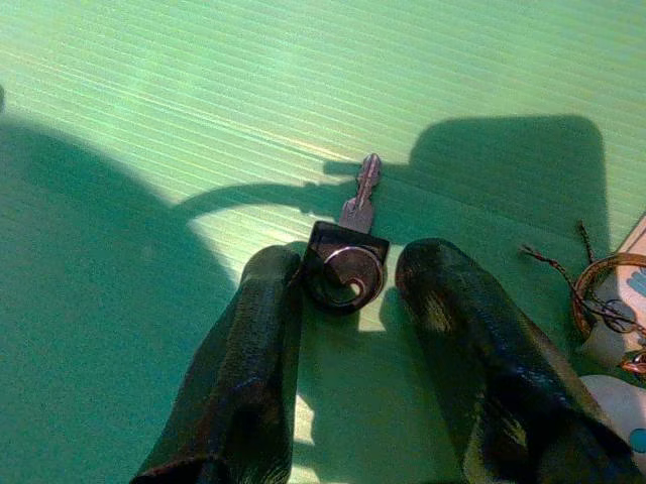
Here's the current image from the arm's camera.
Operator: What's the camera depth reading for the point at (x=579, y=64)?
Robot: ~4.4 inches
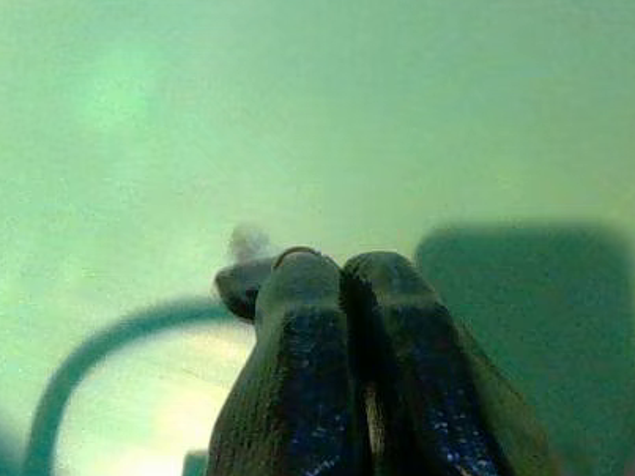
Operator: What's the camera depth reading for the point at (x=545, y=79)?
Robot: ~6.2 inches
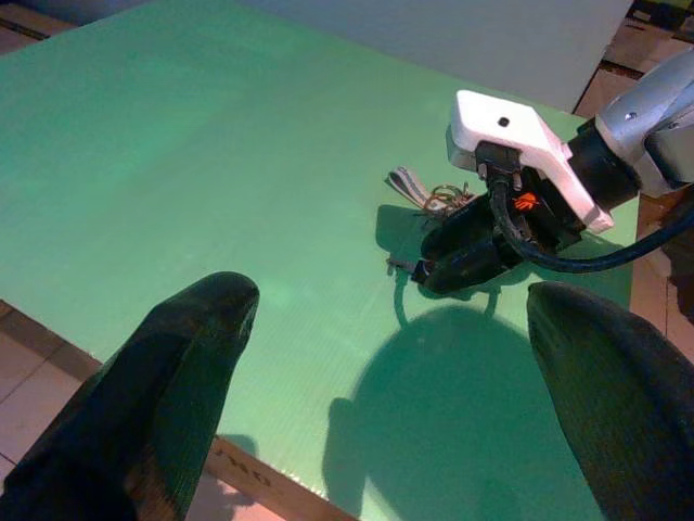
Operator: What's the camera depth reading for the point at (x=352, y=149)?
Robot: ~15.7 inches
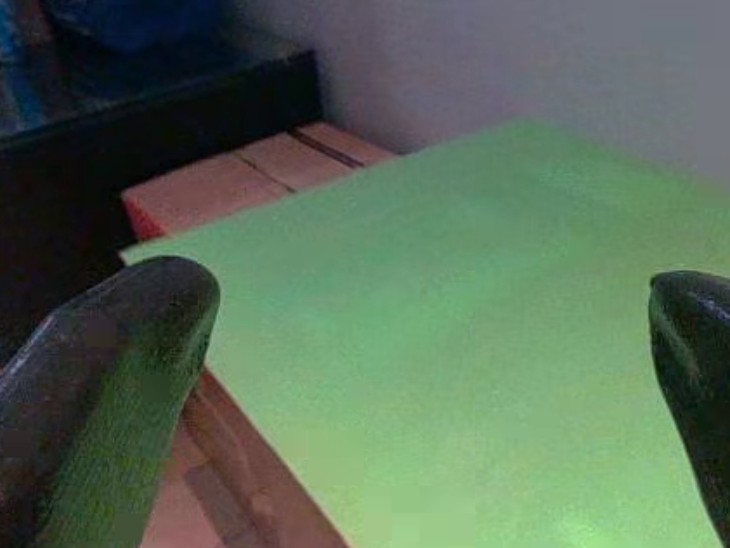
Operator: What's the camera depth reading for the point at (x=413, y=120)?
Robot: ~33.8 inches
